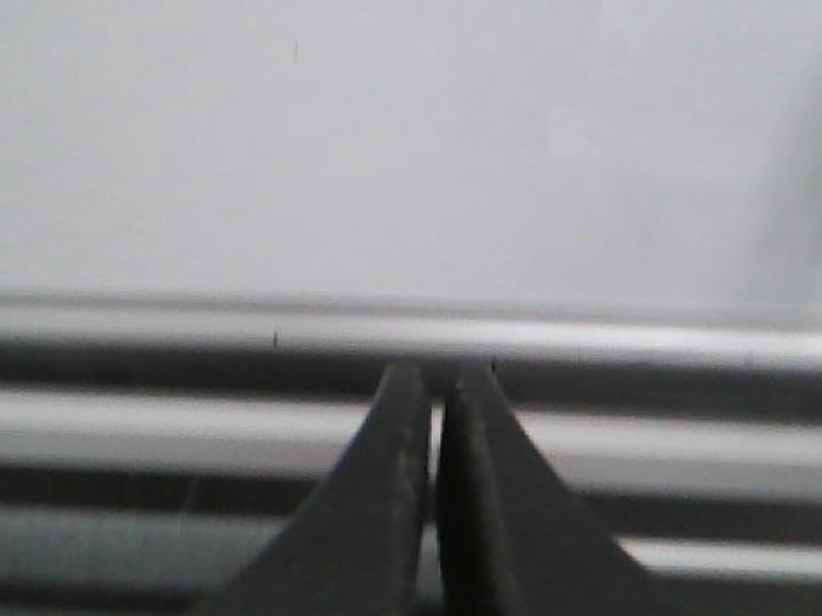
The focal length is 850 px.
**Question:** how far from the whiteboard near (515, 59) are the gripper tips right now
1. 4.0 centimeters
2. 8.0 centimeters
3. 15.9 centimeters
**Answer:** 3

